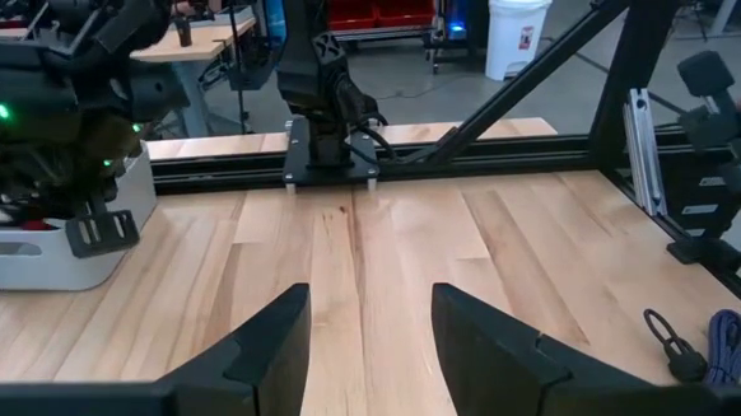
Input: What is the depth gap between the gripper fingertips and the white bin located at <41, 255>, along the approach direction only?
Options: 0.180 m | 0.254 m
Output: 0.254 m
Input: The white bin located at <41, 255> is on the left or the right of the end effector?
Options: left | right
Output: left
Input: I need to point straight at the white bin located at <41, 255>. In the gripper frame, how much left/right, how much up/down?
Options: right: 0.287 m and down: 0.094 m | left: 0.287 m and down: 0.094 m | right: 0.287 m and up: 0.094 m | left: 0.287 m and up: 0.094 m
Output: left: 0.287 m and down: 0.094 m
